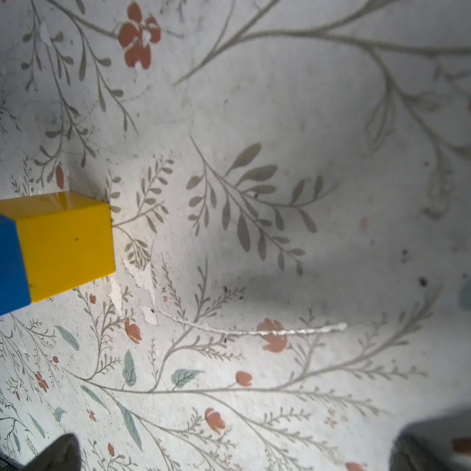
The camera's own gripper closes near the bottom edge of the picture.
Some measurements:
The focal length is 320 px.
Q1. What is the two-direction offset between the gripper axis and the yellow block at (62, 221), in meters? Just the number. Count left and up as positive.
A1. (+0.072, +0.048)

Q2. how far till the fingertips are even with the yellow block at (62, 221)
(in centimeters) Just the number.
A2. 5.9

